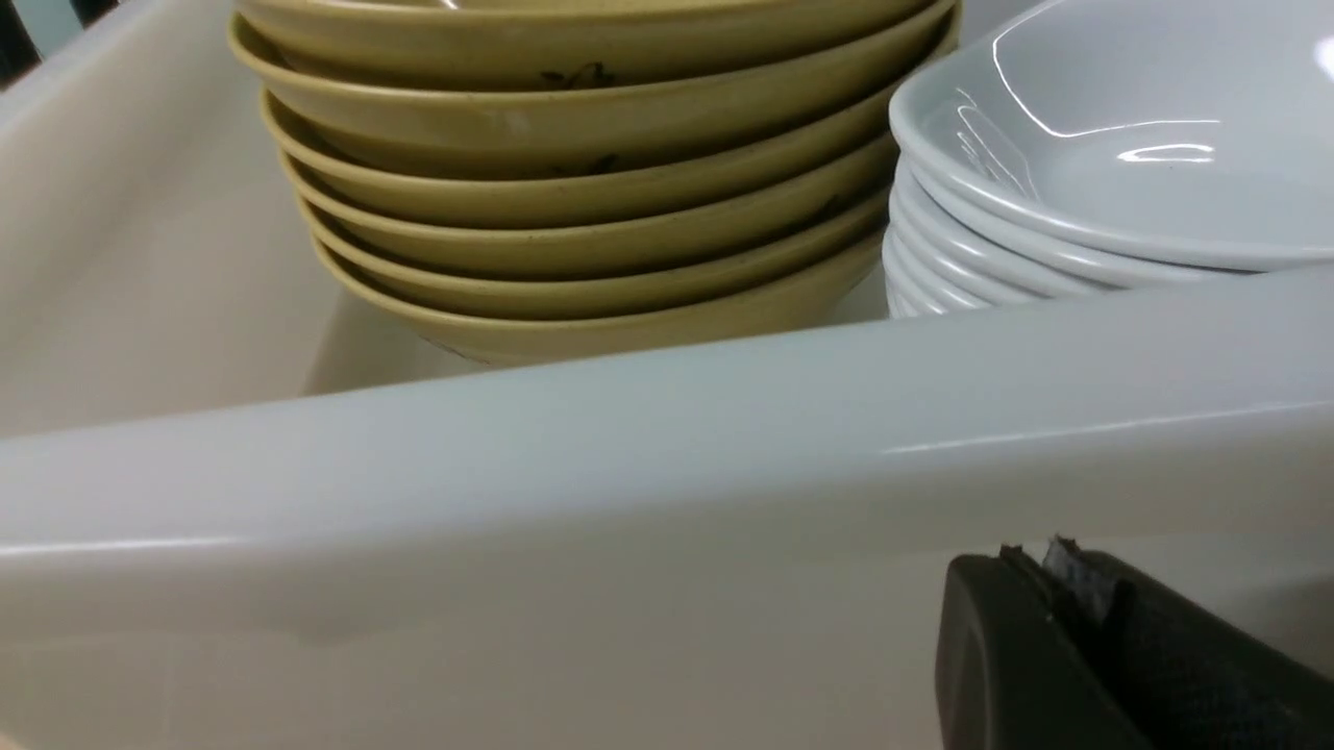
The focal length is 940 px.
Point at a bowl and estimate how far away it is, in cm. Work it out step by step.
Location: (544, 133)
Endpoints: (280, 99), (884, 85)
Size in pixels = √((884 - 280)² + (99 - 85)²) = 604 px
Actual size ≈ 14.8 cm
Depth = focal length · actual size / size in pixels = 940 · 14.8 / 604 = 23.0 cm
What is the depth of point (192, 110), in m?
0.344
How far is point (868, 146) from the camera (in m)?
0.239
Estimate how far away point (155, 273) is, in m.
0.308
